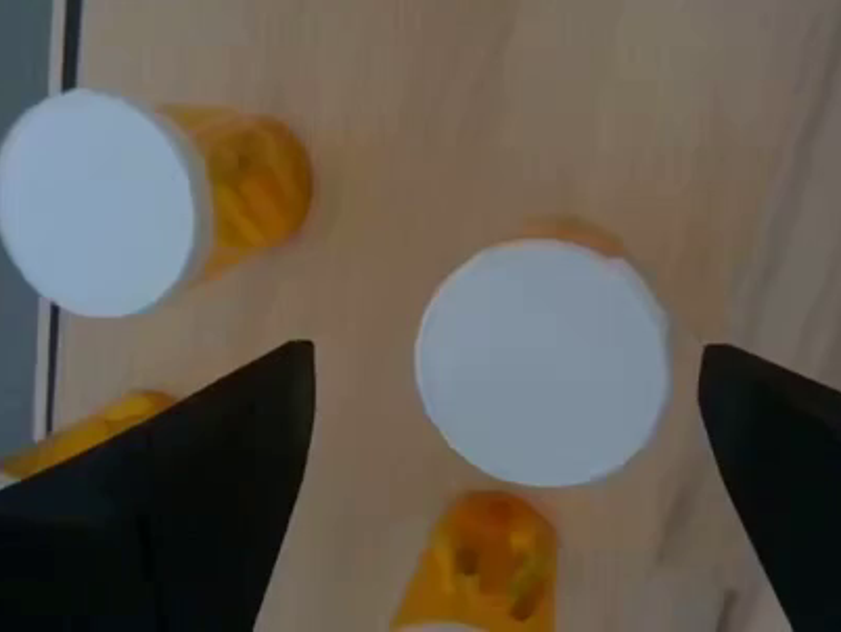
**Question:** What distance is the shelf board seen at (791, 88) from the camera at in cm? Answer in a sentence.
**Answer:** It's about 19.9 cm away.

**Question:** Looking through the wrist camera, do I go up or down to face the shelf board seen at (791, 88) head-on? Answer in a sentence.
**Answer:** Go up to aim at the shelf board seen at (791, 88).

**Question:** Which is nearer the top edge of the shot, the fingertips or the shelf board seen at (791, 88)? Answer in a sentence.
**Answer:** The shelf board seen at (791, 88) is nearer the top of the shot than the fingertips.

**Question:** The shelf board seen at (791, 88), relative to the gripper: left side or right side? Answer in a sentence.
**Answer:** It's right for the shelf board seen at (791, 88).

